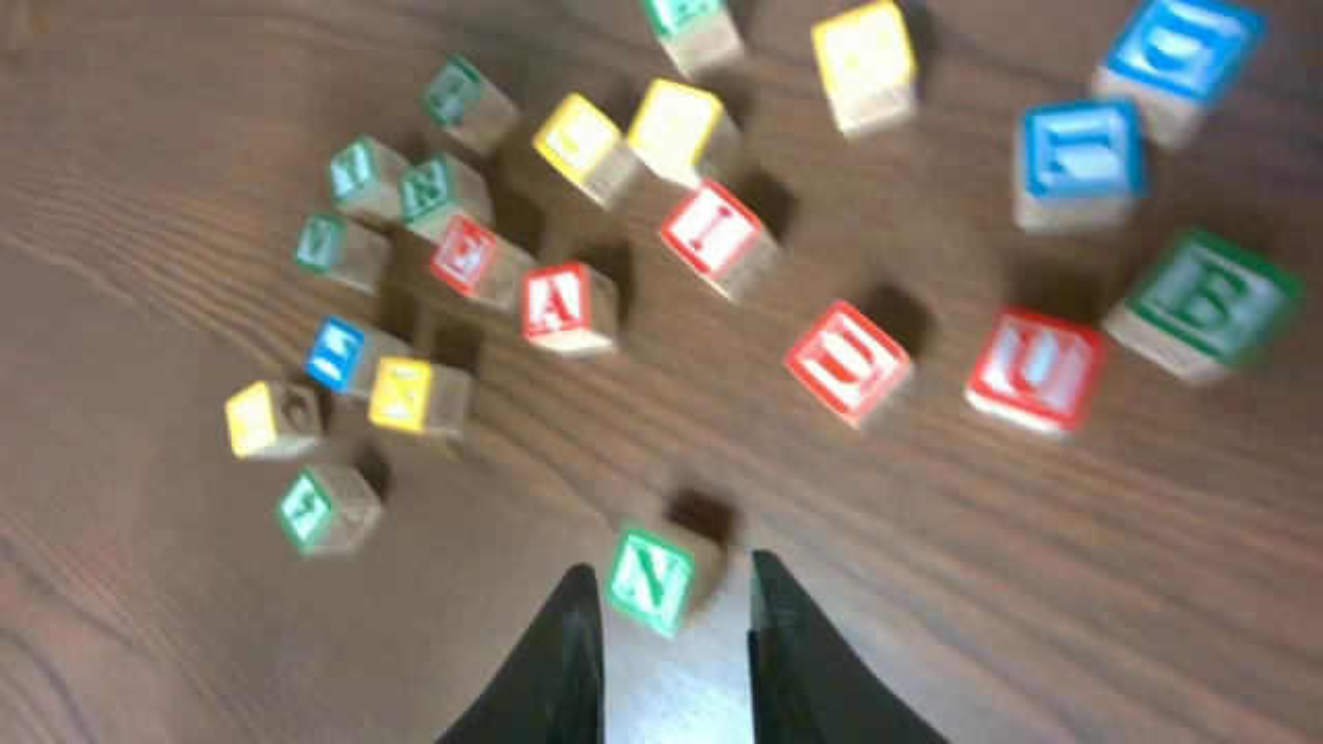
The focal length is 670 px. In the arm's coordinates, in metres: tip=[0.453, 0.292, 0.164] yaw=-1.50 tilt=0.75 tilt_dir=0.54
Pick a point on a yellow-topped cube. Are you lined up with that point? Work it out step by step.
Yellow-topped cube: at (581, 145)
Spot straight below the gripper: (834, 561)
Error right in the image ≈ -0.090 m
Error up in the image ≈ 0.168 m
Image right, in the arm's axes = (cos(yaw), sin(yaw)) = (cos(-1.50), sin(-1.50)) = (0.071, -0.997)
Image up, in the arm's axes = (-sin(yaw), cos(yaw)) = (0.997, 0.071)
Move = error right × image right + error up × image up = -0.090 × (0.071, -0.997) + 0.168 × (0.997, 0.071) = (0.161, 0.102) m
Target = tip + move = (0.453, 0.292) + (0.161, 0.102) = (0.614, 0.394) m
Distance to move = √(0.161² + 0.102²) = 0.191 m
Lined up (within 0.02 m)? 0.191 ≥ 0.02, so no
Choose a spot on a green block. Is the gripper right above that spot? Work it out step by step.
Green block: at (1214, 296)
Spot straight below the gripper: (834, 561)
Error right in the image ≈ 0.115 m
Error up in the image ≈ 0.076 m
Image right, in the arm's axes = (cos(yaw), sin(yaw)) = (cos(-1.50), sin(-1.50)) = (0.071, -0.997)
Image up, in the arm's axes = (-sin(yaw), cos(yaw)) = (0.997, 0.071)
Move = error right × image right + error up × image up = 0.115 × (0.071, -0.997) + 0.076 × (0.997, 0.071) = (0.084, -0.109) m
Target = tip + move = (0.453, 0.292) + (0.084, -0.109) = (0.537, 0.183) m
Distance to move = √(0.084² + (-0.109)²) = 0.138 m
Lined up (within 0.02 m)? 0.138 ≥ 0.02, so no
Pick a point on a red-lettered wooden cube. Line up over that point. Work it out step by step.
Red-lettered wooden cube: at (852, 364)
Spot straight below the gripper: (834, 561)
Error right in the image ≈ 0.014 m
Error up in the image ≈ 0.065 m
Image right, in the arm's axes = (cos(yaw), sin(yaw)) = (cos(-1.50), sin(-1.50)) = (0.071, -0.997)
Image up, in the arm's axes = (-sin(yaw), cos(yaw)) = (0.997, 0.071)
Move = error right × image right + error up × image up = 0.014 × (0.071, -0.997) + 0.065 × (0.997, 0.071) = (0.066, -0.009) m
Target = tip + move = (0.453, 0.292) + (0.066, -0.009) = (0.519, 0.283) m
Distance to move = √(0.066² + (-0.009)²) = 0.067 m
Lined up before moving (within 0.02 m)? 0.067 ≥ 0.02, so no
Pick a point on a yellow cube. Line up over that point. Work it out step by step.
Yellow cube: at (683, 133)
Spot straight below the gripper: (834, 561)
Error right in the image ≈ -0.045 m
Error up in the image ≈ 0.163 m
Image right, in the arm's axes = (cos(yaw), sin(yaw)) = (cos(-1.50), sin(-1.50)) = (0.071, -0.997)
Image up, in the arm's axes = (-sin(yaw), cos(yaw)) = (0.997, 0.071)
Move = error right × image right + error up × image up = -0.045 × (0.071, -0.997) + 0.163 × (0.997, 0.071) = (0.159, 0.056) m
Target = tip + move = (0.453, 0.292) + (0.159, 0.056) = (0.612, 0.348) m
Distance to move = √(0.159² + 0.056²) = 0.169 m
Lined up before moving (within 0.02 m)? 0.169 ≥ 0.02, so no
